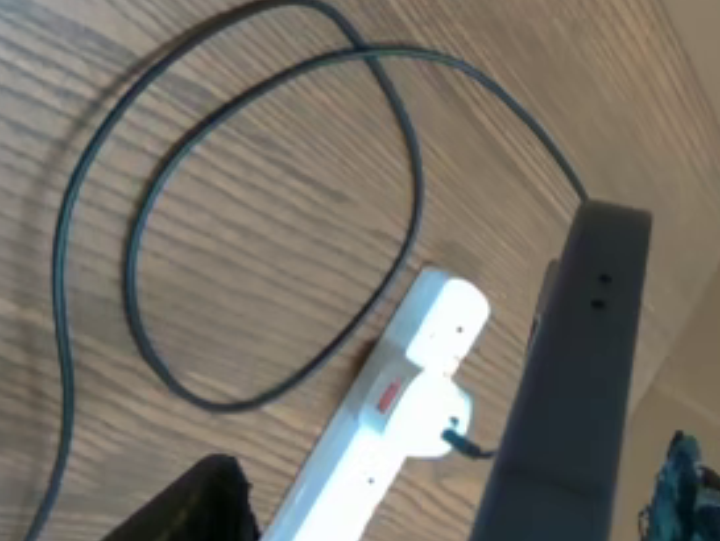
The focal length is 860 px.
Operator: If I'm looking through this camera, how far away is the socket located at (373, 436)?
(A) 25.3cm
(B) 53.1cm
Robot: B
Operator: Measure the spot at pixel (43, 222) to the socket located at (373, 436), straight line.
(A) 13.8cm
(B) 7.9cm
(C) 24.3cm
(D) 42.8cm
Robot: C
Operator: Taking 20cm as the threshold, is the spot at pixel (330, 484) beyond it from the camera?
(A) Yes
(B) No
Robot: A
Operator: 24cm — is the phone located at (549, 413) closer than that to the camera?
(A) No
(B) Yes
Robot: B
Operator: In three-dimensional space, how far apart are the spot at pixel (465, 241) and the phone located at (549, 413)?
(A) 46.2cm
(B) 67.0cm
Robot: A
